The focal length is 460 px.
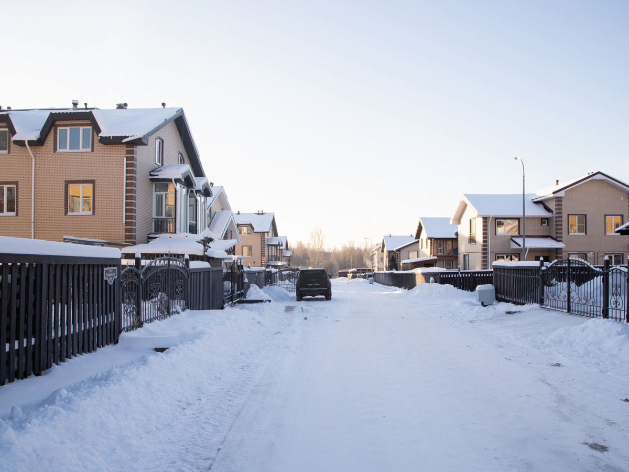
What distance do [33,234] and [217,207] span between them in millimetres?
19657

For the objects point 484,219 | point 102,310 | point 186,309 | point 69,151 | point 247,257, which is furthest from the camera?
point 247,257

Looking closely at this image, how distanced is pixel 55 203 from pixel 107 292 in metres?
17.7

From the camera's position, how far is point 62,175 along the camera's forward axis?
77.4 feet

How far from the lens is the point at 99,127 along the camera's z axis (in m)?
23.2

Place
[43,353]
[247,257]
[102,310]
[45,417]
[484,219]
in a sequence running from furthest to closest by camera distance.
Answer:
[247,257] > [484,219] > [102,310] > [43,353] > [45,417]

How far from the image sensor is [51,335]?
673 cm

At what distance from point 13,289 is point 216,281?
1075 cm

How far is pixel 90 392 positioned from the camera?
528 cm

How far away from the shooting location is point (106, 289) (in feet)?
28.5

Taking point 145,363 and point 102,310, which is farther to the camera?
point 102,310

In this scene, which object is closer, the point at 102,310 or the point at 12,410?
the point at 12,410

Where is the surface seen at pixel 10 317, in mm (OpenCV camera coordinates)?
(-3917, 1043, 5988)

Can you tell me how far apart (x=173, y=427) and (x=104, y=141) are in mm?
21098

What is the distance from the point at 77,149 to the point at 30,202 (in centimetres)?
360

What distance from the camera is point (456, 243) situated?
55968mm

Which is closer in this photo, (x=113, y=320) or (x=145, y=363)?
(x=145, y=363)

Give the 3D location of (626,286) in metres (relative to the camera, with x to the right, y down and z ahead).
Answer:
(7.39, 1.18, 10.79)

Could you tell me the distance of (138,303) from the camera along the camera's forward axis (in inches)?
393

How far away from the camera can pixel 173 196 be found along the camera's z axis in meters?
25.6

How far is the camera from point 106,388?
17.9 feet

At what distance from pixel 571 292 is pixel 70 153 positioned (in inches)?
910

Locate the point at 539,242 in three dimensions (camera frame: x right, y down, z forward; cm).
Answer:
(1900, 51, 3869)
